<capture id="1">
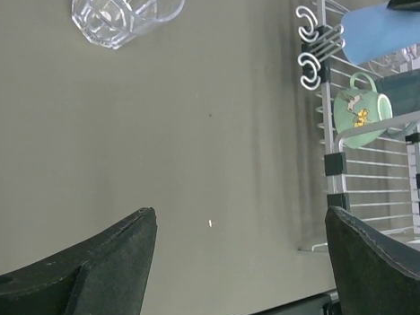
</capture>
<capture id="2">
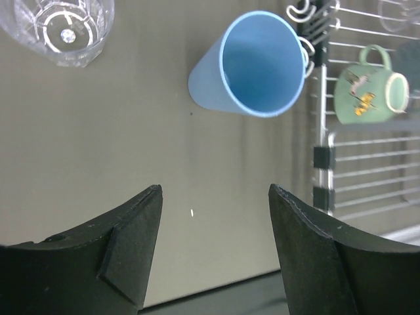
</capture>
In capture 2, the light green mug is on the right.
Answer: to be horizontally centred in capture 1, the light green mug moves left.
